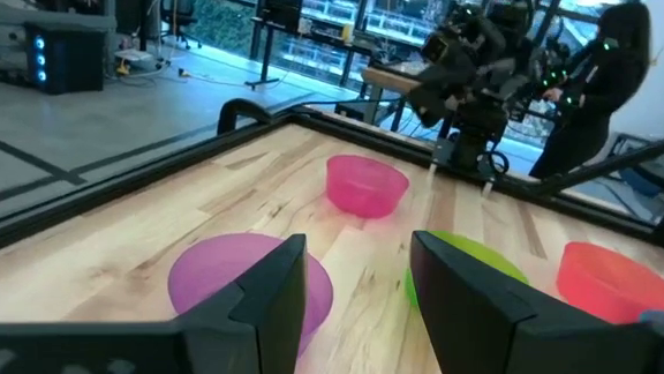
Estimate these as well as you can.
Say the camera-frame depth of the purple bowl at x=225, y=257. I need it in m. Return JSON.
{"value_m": 0.309}
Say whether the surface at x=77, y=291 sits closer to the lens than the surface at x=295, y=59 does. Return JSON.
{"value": true}
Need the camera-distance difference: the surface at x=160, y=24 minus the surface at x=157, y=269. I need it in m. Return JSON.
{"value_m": 3.774}
